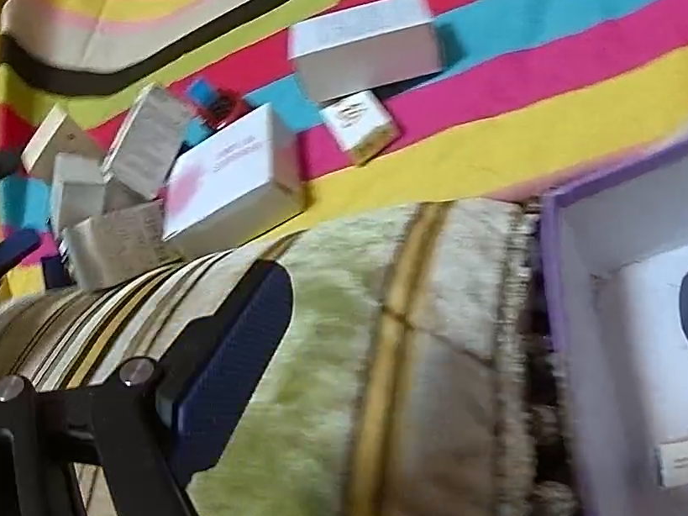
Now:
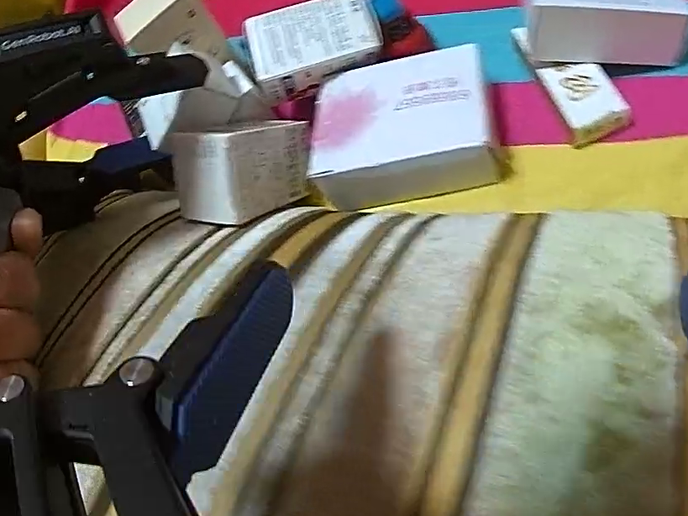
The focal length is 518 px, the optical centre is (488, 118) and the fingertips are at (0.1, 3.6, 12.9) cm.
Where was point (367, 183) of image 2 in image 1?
[207, 234]
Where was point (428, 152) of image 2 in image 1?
[233, 199]
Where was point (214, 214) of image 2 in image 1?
[97, 283]
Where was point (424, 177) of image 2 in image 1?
[247, 219]
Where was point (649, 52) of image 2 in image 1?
[412, 65]
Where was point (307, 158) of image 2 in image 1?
[164, 227]
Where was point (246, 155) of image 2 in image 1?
[108, 234]
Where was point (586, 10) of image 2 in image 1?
[332, 49]
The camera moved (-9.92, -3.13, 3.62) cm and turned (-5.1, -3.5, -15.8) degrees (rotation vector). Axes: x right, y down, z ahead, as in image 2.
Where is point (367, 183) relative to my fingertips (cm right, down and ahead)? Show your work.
Same point in image 1: (207, 234)
Lens distortion: too large to triangulate
Depth by eye ≈ 23.8 cm
Right of the camera = (x - centre x) × depth / focal length = (367 - 488) × 23.8 / 518 = -5.6 cm
Down from the camera = (y - centre y) × depth / focal length = (183 - 118) × 23.8 / 518 = 3.0 cm
From the fingertips = (right, down, depth) - fingertips = (-5.6, 3.0, 23.8) - (0.1, 3.6, 12.9) = (-5.7, -0.6, 10.9) cm
Between the fingers? no
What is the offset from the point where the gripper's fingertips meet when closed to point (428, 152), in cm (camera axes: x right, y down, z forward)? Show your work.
Same point in image 1: (233, 199)
Lens distortion: too large to triangulate
Depth by eye ≈ 22.7 cm
Right of the camera = (x - centre x) × depth / focal length = (428 - 488) × 22.7 / 518 = -2.6 cm
Down from the camera = (y - centre y) × depth / focal length = (152 - 118) × 22.7 / 518 = 1.5 cm
From the fingertips = (right, down, depth) - fingertips = (-2.6, 1.5, 22.7) - (0.1, 3.6, 12.9) = (-2.7, -2.1, 9.8) cm
Between the fingers? no
